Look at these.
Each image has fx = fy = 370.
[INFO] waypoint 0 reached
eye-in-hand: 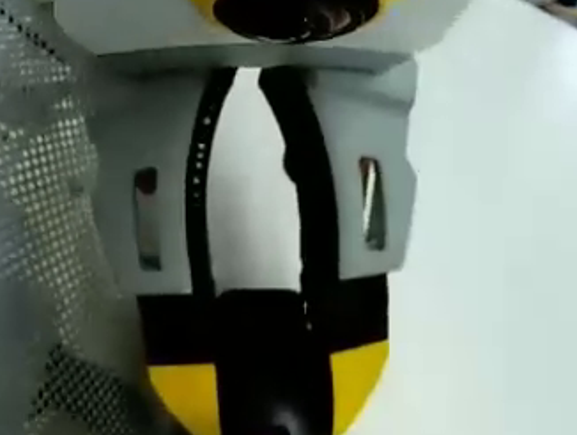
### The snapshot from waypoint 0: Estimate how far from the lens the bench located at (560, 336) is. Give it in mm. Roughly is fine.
170

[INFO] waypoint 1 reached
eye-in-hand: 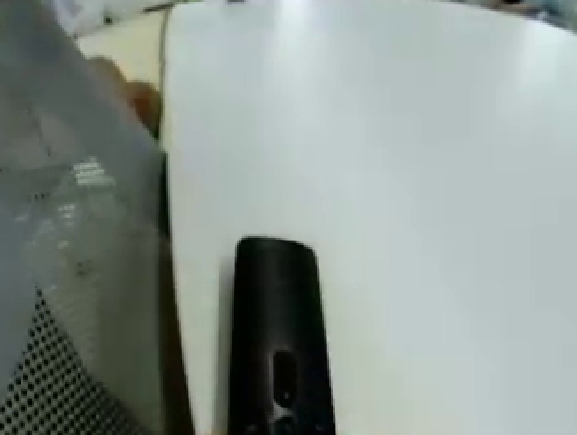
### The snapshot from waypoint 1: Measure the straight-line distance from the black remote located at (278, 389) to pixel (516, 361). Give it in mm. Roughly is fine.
110

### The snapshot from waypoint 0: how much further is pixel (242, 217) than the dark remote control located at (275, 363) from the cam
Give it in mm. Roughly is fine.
79

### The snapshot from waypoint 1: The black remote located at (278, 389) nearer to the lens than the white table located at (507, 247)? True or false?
True

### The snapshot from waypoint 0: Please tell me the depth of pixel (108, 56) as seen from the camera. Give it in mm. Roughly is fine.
64

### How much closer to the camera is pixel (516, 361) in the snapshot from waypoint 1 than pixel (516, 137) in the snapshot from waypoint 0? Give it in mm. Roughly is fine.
135

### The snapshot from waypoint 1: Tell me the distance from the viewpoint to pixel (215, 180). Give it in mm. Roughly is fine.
223

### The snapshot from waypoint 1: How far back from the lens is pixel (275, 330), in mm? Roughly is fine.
125

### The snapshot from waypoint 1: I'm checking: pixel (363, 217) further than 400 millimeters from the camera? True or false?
False

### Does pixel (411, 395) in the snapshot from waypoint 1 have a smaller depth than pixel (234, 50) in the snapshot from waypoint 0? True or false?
False

